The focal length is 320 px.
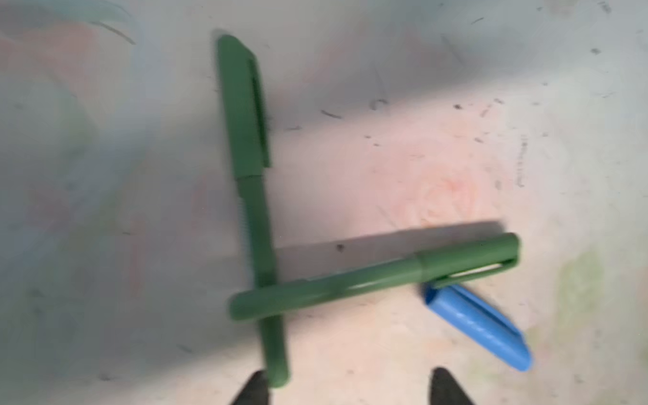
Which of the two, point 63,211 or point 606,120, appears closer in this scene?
point 63,211

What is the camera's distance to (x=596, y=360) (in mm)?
166

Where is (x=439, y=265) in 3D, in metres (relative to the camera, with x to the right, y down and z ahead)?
(0.052, 0.027, 0.142)

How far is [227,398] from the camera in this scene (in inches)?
5.39

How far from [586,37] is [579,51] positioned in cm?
1.2

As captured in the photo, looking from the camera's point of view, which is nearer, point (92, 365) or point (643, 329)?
point (92, 365)

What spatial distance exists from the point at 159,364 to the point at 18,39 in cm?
13.5

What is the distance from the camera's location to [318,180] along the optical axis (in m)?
0.151

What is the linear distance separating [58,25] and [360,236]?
0.502 feet

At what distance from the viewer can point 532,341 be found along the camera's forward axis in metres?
0.161

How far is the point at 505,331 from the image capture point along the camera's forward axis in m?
0.148

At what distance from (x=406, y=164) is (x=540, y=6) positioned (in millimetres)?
132

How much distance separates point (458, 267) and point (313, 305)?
6.8cm

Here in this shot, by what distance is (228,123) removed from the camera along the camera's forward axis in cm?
14.6

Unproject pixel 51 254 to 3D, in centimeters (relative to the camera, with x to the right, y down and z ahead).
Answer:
(-10.5, 1.8, 13.3)

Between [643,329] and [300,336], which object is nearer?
[300,336]

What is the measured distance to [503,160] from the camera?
0.169 meters

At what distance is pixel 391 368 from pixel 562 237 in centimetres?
11.7

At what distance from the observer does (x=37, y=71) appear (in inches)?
5.48

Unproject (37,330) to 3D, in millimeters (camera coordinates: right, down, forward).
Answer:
(-107, 45, 130)

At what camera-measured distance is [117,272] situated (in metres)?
0.136
